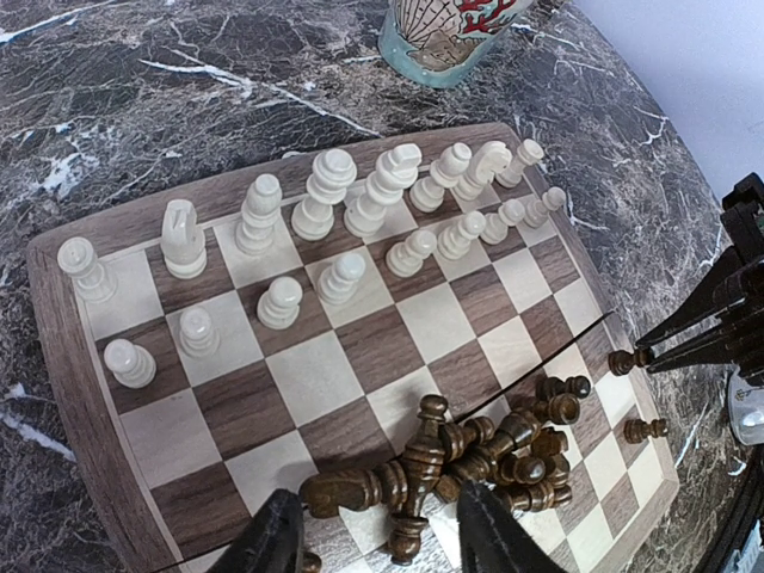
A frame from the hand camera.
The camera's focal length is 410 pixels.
Give the horizontal offset in the image from the fingertips to the board @ (x=182, y=456). Round it. Say it as you would aloud. left: seven centimetres
From the fingertips, how far forward (along the gripper axis) is the board @ (x=182, y=456)? Round it. Say it as you would aloud. three centimetres
